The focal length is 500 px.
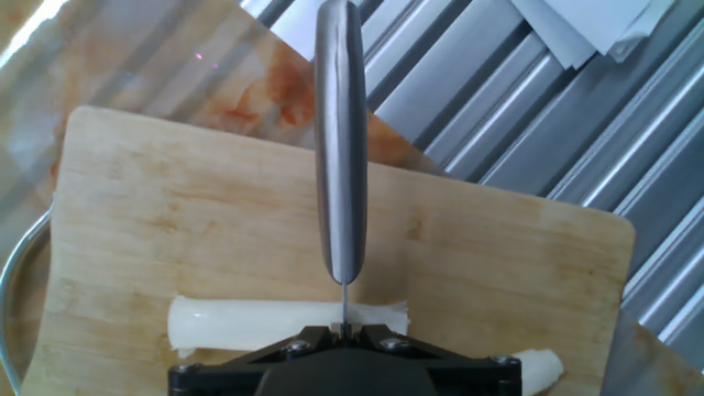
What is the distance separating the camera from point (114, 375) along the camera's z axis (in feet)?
0.935

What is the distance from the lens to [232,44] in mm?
297

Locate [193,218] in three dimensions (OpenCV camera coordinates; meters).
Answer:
(-0.092, 0.014, 0.282)

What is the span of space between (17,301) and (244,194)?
15.2cm

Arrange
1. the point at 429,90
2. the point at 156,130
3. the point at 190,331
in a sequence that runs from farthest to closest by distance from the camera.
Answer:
the point at 429,90 > the point at 156,130 > the point at 190,331

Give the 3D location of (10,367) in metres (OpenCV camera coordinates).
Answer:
(-0.201, 0.101, 0.289)

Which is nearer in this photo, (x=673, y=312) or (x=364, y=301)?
(x=364, y=301)

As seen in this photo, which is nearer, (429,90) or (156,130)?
(156,130)

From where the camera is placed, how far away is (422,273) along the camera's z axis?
29.1 centimetres

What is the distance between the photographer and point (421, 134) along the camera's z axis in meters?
0.308

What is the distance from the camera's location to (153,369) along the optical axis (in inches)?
11.25

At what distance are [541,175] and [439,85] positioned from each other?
0.086 meters

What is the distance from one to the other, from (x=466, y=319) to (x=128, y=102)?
237 mm

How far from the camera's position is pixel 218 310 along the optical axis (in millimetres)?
259

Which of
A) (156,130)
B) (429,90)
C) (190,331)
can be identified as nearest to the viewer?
(190,331)

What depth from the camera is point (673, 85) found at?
0.316 m

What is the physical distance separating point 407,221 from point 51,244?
20.1 cm

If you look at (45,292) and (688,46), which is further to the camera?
(688,46)

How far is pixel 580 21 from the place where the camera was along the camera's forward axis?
0.966 feet

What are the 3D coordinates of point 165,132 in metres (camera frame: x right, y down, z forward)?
(-0.106, -0.034, 0.279)

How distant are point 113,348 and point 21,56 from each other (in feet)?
0.582

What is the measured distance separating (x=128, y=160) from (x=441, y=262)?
18.7 cm

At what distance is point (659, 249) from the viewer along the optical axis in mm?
319
